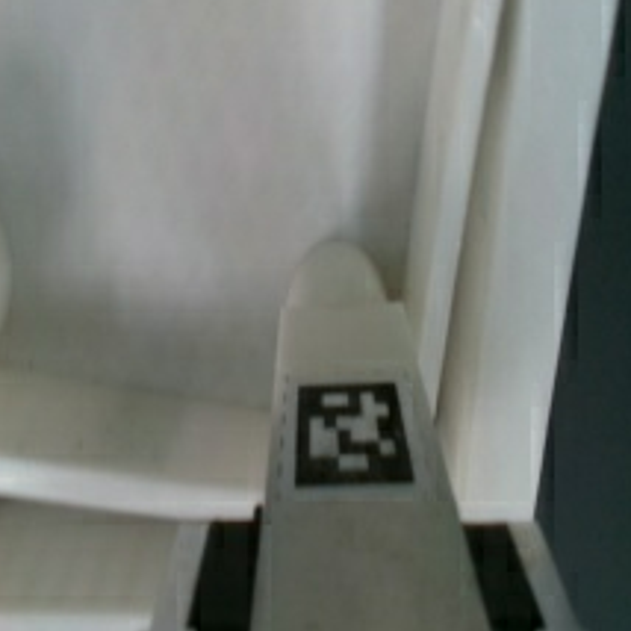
Say which is nearer to the lens: the spot at [576, 299] or the spot at [449, 51]. Return JSON.
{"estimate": "spot at [449, 51]"}
How far is the spot at [75, 316] from me, looking through this camera (millimetres)? Return JSON.
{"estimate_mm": 146}
Let me check the distance from the spot at [452, 446] to the spot at [75, 316]. (in millimetres) Return JSON.
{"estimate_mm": 116}
